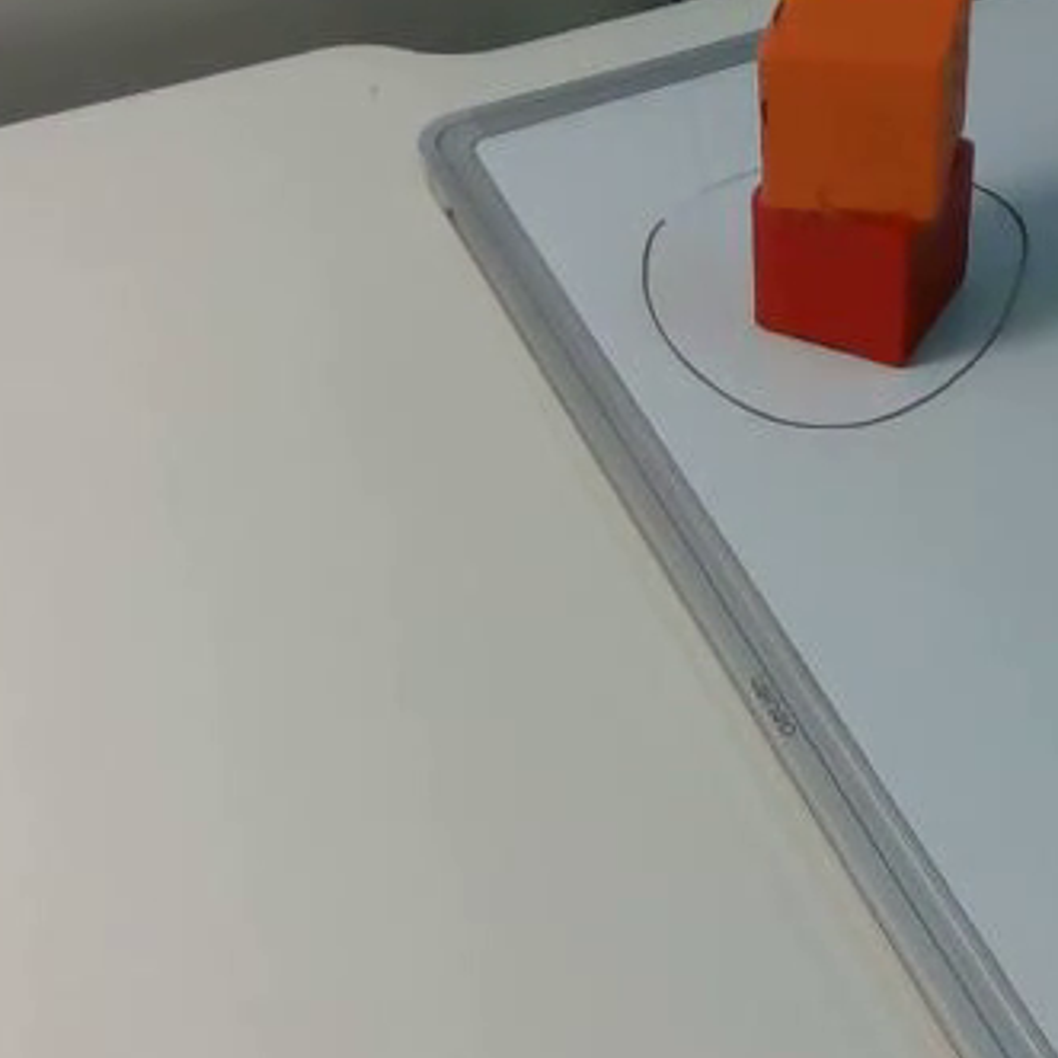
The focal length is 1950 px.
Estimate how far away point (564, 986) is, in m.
0.461
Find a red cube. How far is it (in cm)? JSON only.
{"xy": [848, 282], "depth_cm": 57.6}
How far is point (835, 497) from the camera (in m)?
0.558
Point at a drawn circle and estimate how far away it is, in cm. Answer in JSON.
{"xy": [791, 381], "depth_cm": 59.2}
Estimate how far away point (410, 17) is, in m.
0.801
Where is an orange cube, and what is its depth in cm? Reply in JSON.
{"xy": [864, 46], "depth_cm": 52.5}
